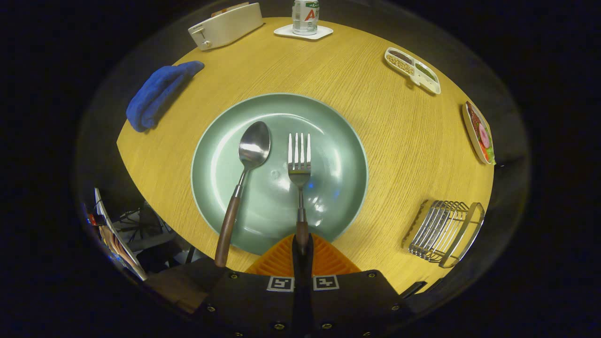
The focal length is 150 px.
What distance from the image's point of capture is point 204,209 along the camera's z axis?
15.1 centimetres

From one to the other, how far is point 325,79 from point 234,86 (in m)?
0.15

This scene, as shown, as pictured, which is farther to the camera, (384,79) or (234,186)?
(384,79)

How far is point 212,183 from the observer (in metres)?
0.17

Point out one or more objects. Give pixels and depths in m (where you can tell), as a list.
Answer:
- wire cutlery holder [443,232]
- spoon [251,155]: 0.171 m
- can [305,16]
- fork [299,175]: 0.170 m
- plate [342,141]: 0.177 m

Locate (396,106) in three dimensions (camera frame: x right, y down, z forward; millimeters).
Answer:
(153, -131, 198)

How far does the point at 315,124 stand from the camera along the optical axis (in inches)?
7.11

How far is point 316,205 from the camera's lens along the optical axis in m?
0.17

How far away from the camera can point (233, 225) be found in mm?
144

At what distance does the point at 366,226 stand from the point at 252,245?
145 millimetres

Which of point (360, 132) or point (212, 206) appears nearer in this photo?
point (212, 206)

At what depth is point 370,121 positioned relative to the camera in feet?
0.64

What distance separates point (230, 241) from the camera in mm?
146

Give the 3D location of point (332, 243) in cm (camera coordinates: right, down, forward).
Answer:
(3.7, 10.2, 17.9)

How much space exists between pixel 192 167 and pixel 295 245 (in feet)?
0.49

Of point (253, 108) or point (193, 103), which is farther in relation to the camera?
point (193, 103)

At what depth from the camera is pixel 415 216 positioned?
18.5cm

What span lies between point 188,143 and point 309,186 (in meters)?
0.20
